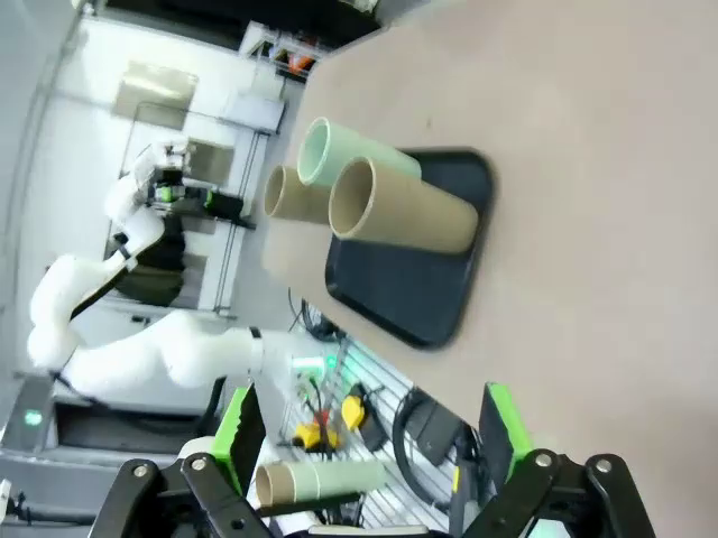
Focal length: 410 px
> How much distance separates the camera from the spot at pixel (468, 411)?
About 0.44 m from the camera.
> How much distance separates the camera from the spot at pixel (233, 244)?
About 4.20 m from the camera.
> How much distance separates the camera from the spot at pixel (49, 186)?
About 3.10 m from the camera.
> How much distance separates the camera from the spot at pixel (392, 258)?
About 0.60 m from the camera.
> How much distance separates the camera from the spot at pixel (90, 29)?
About 2.83 m from the camera.
